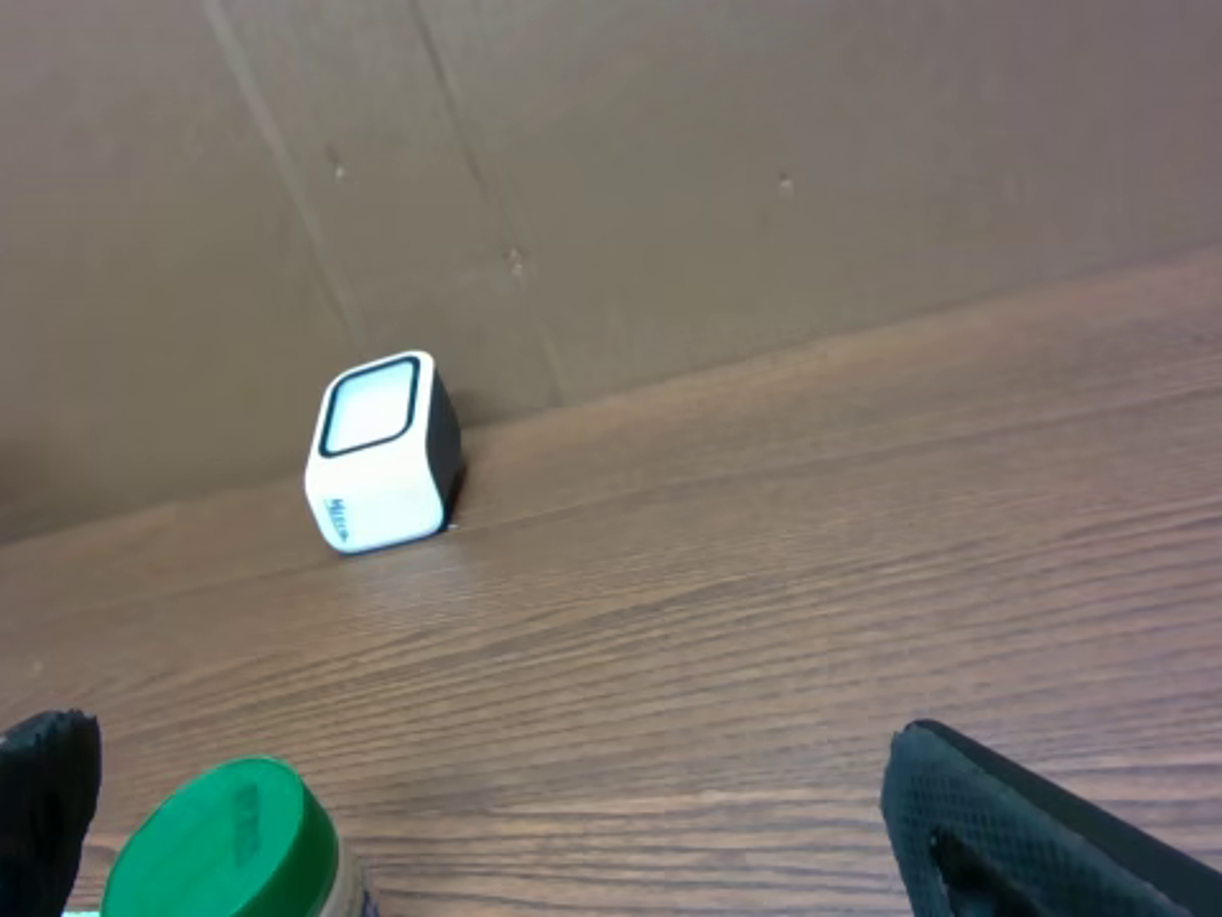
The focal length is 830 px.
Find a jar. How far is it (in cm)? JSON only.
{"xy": [220, 841], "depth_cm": 24.4}
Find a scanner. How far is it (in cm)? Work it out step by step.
Location: (380, 452)
Opposite edges: (305, 472), (458, 434)
Size in the image = √((458 - 305)² + (472 - 434)²) = 158 px
Physical size ≈ 10.8 cm
Distance from the camera = focal length · physical size / size in the image = 830 · 10.8 / 158 = 56.7 cm
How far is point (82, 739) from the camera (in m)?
0.09
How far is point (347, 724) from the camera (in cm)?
40.4
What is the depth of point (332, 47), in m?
0.56
